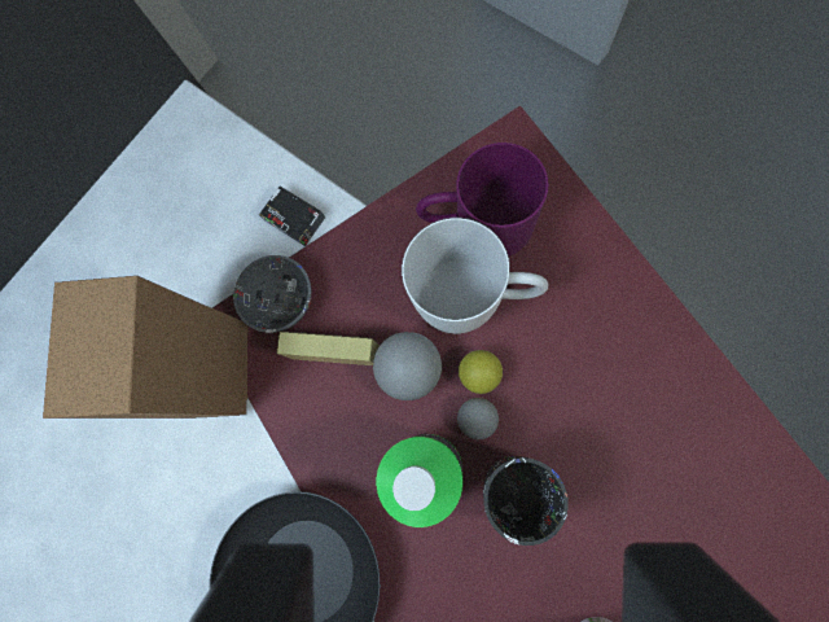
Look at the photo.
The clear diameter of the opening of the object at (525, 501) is 6.1 cm.
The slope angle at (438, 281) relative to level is 0°.
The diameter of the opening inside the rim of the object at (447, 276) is 9.0 cm.
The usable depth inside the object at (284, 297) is 3.1 cm.
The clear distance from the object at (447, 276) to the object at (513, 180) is 0.5 cm.
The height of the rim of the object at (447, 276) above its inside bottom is 10.3 cm.
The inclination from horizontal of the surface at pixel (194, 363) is 90°.
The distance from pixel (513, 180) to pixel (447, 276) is 12.1 cm.
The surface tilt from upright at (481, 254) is 5°.
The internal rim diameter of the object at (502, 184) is 7.9 cm.
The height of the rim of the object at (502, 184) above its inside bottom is 8.6 cm.
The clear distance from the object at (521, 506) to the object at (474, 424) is 2.3 cm.
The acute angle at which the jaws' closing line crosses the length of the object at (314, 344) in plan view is 5°.
